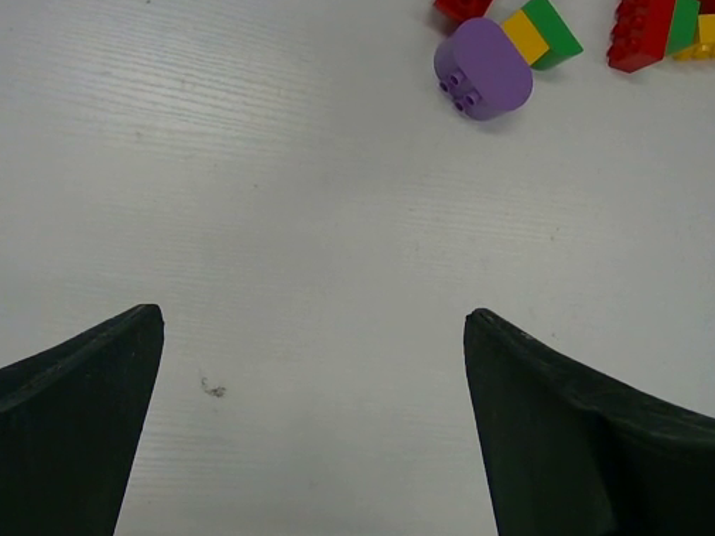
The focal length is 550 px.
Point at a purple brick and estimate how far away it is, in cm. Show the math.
Location: (483, 74)
Edge pixels: (454, 35), (510, 110)
Apparent size = √((510 − 454)² + (110 − 35)²) = 94 px
Real size ≈ 5.7 cm
Distance from the camera = focal length × real size / apparent size = 550 × 5.7 / 94 = 33.4 cm
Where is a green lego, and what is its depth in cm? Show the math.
Location: (540, 10)
Edge pixels: (522, 8), (560, 61)
Apparent size = √((560 − 522)² + (61 − 8)²) = 65 px
Real size ≈ 4.2 cm
Distance from the camera = focal length × real size / apparent size = 550 × 4.2 / 65 = 35.5 cm
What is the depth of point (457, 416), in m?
0.372
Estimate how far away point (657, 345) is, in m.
0.402
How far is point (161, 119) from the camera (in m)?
0.332
